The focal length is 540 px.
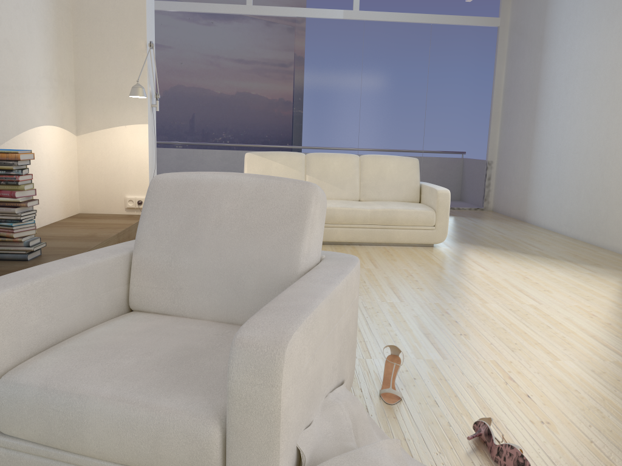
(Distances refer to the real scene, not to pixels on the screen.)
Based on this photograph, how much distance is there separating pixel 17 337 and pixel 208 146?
40.1ft

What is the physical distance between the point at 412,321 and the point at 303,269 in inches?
59.1

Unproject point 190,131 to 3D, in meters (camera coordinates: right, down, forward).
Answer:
(-2.88, -2.43, 12.87)

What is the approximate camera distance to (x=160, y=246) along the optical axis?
5.96 ft

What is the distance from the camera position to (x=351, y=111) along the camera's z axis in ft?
26.5

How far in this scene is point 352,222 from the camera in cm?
513

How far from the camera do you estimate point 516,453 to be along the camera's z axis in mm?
1634

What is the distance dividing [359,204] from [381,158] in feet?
2.34

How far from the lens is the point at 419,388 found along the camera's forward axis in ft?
7.19

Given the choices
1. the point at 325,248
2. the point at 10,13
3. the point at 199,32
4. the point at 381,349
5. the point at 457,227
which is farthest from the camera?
the point at 199,32

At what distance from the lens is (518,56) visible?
7.60 meters

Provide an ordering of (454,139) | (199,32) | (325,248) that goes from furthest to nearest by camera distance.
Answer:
(199,32) > (454,139) > (325,248)

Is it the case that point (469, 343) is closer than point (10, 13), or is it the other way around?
point (469, 343)

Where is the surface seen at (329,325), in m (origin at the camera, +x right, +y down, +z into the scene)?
(0.05, 0.25, 1.45)

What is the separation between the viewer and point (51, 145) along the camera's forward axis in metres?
4.83

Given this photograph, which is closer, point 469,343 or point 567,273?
point 469,343

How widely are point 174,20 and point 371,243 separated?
9284 mm

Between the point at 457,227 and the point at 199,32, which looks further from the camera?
the point at 199,32

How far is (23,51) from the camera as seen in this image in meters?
4.27

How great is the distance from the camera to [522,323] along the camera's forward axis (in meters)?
3.05

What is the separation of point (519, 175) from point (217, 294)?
6.63 m

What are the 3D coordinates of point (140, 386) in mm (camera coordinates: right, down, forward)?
(-409, 367, 1289)

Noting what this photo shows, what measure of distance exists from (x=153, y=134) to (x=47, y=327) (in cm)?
445
